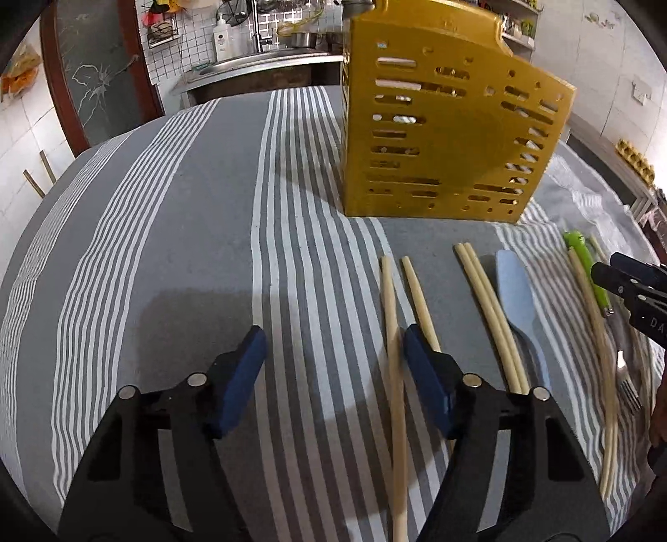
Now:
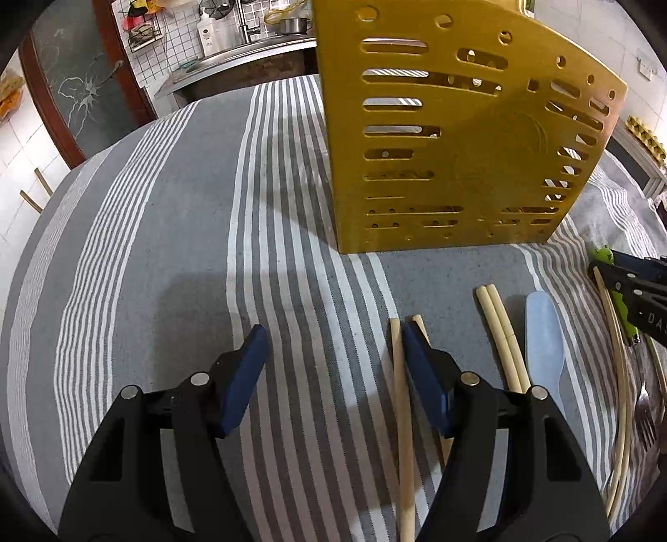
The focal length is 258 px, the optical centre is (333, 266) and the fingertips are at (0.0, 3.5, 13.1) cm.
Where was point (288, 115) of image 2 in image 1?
[302, 116]
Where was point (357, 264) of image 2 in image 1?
[360, 223]
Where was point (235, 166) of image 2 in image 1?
[258, 151]
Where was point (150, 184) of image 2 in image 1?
[175, 163]
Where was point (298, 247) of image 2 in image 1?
[313, 211]
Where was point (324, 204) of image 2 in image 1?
[333, 181]
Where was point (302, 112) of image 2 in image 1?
[315, 115]
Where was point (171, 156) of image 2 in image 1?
[195, 143]
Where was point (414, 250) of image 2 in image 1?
[405, 217]
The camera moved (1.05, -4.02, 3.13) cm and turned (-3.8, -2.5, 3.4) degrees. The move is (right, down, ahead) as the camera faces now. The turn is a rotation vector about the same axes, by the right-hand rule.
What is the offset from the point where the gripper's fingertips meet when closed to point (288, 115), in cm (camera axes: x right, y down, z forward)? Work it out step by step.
In image 1: (302, 116)
Lens distortion: too large to triangulate
Depth: about 23.5 cm
Right of the camera: about -4.7 cm
Down from the camera: about -15.8 cm
From the fingertips = (right, down, depth) - fingertips = (-4.7, -15.8, 23.5) - (0.0, 3.5, 13.1) = (-4.7, -19.3, 10.4) cm
Between the fingers? no
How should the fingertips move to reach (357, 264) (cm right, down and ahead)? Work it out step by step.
In image 1: (360, 223)
Lens distortion: small
Corrected for the turn = (360, 223) rotated by (3.8, 2.5, -3.4) degrees = (369, 203)
Parallax in y = 203 - 264 = -61 px
Pixels from centre = 203 - 266 = -63 px
Depth = (focal length * move down - pixels from centre * move ahead) / parallax = (258 * (-4.02) - (-63) * 3.13) / (-61) = (-1037.16 - (-197.19)) / (-61) = -839.97 / (-61) = 13.8 cm
Right of the camera = (x - centre x) * depth / focal length = (357 - 333) * 13.8 / 258 = 1.3 cm
Down from the camera = (y - centre y) * depth / focal length = (264 - 266) * 13.8 / 258 = -0.1 cm
From the fingertips = (right, down, depth) - fingertips = (1.3, -0.1, 13.8) - (0.0, 3.5, 13.1) = (1.3, -3.6, 0.7) cm
Between the fingers? no
